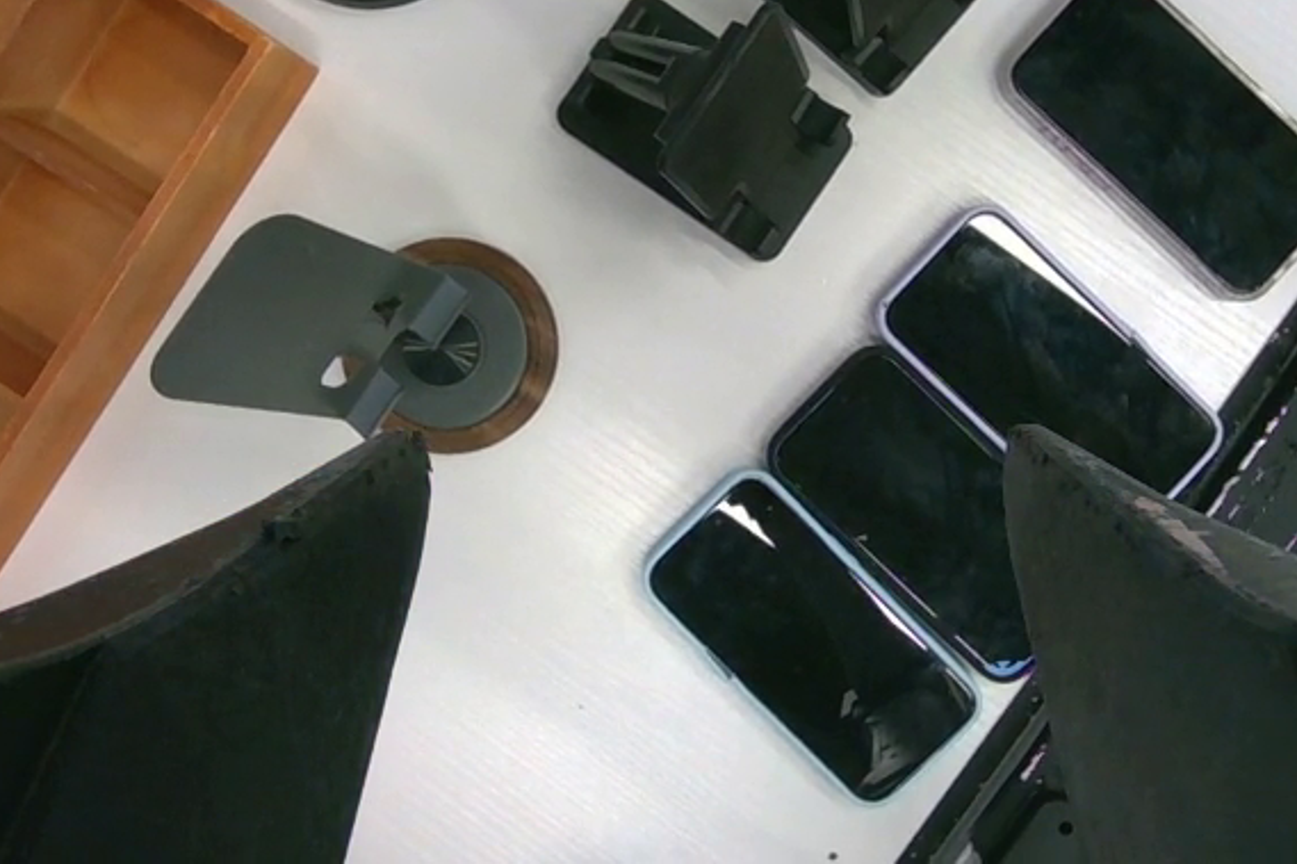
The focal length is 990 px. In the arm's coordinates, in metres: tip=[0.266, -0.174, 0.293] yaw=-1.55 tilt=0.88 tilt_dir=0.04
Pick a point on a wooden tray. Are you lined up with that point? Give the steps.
Wooden tray: at (108, 83)
Where the gripper would land if it went straight down: (738, 363)
Error right in the picture ≈ -0.272 m
Error up in the picture ≈ 0.125 m
Picture right, in the arm's axes = (cos(yaw), sin(yaw)) = (cos(-1.55), sin(-1.55)) = (0.021, -1.000)
Picture up, in the arm's axes = (-sin(yaw), cos(yaw)) = (1.000, 0.021)
Move = error right × picture right + error up × picture up = -0.272 × (0.021, -1.000) + 0.125 × (1.000, 0.021) = (0.119, 0.275) m
Target = tip + move = (0.266, -0.174) + (0.119, 0.275) = (0.385, 0.101) m
Length of the move = √(0.119² + 0.275²) = 0.300 m
Lined up (within 0.02 m)? 0.300 ≥ 0.02, so no
